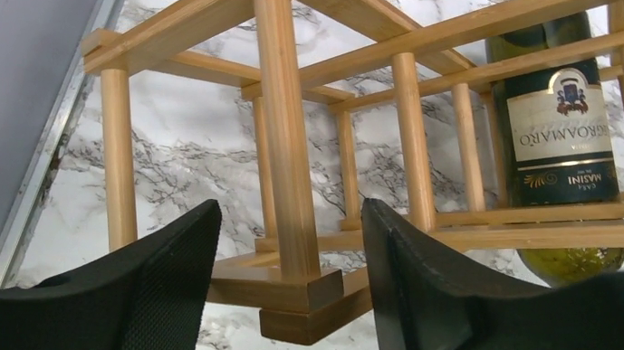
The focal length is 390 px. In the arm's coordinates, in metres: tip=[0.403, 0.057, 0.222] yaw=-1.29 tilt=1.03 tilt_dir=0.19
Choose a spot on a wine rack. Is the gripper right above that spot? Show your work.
Wine rack: at (310, 299)
Where the gripper would land: (290, 207)
Error right in the picture ≈ 0.003 m
Error up in the picture ≈ -0.029 m
Picture right, in the arm's axes = (cos(yaw), sin(yaw)) = (cos(-1.29), sin(-1.29)) = (0.277, -0.961)
Picture up, in the arm's axes = (-sin(yaw), cos(yaw)) = (0.961, 0.277)
Move = error right × picture right + error up × picture up = 0.003 × (0.277, -0.961) + (-0.029) × (0.961, 0.277) = (-0.027, -0.011) m
Target = tip + move = (0.403, 0.057) + (-0.027, -0.011) = (0.376, 0.046) m
Distance to move = √((-0.027)² + (-0.011)²) = 0.029 m
Lined up (within 0.02 m)? 0.029 ≥ 0.02, so no
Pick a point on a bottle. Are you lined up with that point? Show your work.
Bottle: at (550, 100)
Where the gripper would land: (290, 207)
Error right in the picture ≈ 0.197 m
Error up in the picture ≈ 0.077 m
Picture right, in the arm's axes = (cos(yaw), sin(yaw)) = (cos(-1.29), sin(-1.29)) = (0.277, -0.961)
Picture up, in the arm's axes = (-sin(yaw), cos(yaw)) = (0.961, 0.277)
Move = error right × picture right + error up × picture up = 0.197 × (0.277, -0.961) + 0.077 × (0.961, 0.277) = (0.129, -0.168) m
Target = tip + move = (0.403, 0.057) + (0.129, -0.168) = (0.532, -0.111) m
Distance to move = √(0.129² + (-0.168)²) = 0.212 m
Lined up (within 0.02 m)? 0.212 ≥ 0.02, so no
